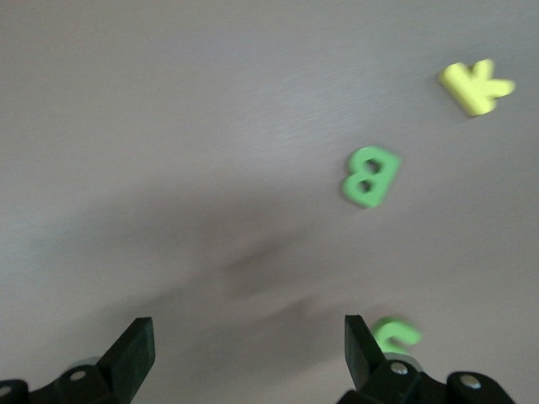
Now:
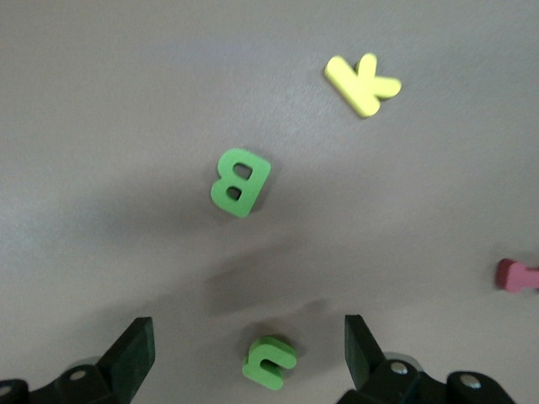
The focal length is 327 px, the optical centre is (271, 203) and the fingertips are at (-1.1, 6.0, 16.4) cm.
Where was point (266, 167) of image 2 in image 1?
[396, 162]
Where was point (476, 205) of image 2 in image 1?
out of view
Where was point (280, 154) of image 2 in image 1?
[402, 150]
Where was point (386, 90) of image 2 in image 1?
[500, 91]
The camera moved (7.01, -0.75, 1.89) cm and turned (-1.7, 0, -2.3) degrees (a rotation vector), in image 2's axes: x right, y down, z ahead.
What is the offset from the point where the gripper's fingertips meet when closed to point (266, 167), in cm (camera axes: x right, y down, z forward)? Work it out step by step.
Match in image 1: (396, 162)
Lens distortion: small
With the camera's turn undone = (396, 162) rotated by (1.7, 0, 2.3) degrees = (398, 157)
Parallax in x = 398 - 266 = 132 px
Pixels from centre = 398 - 271 = 127 px
Depth = (focal length * move right - pixels from centre * move ahead) / parallax = (327 * 7.01 - 127 * 1.89) / 132 = (2292.27 - 240.03) / 132 = 2052.24 / 132 = 15.5 cm
Right of the camera = (x - centre x) * depth / focal length = (266 - 271) * 15.5 / 327 = -0.2 cm
Down from the camera = (y - centre y) * depth / focal length = (167 - 203) * 15.5 / 327 = -1.7 cm
From the fingertips = (right, down, depth) - fingertips = (-0.2, -1.7, 15.5) - (-1.1, 6.0, 16.4) = (0.9, -7.7, -0.9) cm
Between the fingers? no
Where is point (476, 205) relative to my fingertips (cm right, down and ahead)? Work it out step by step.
Match in image 1: out of view, so can't triangulate
Depth ≈ 17.0 cm
Right of the camera = (x - centre x) * depth / focal length = (476 - 271) * 17.0 / 327 = 10.7 cm
Down from the camera = (y - centre y) * depth / focal length = (205 - 203) * 17.0 / 327 = 0.1 cm
From the fingertips = (right, down, depth) - fingertips = (10.7, 0.1, 17.0) - (-1.1, 6.0, 16.4) = (11.8, -5.9, 0.6) cm
Between the fingers? no
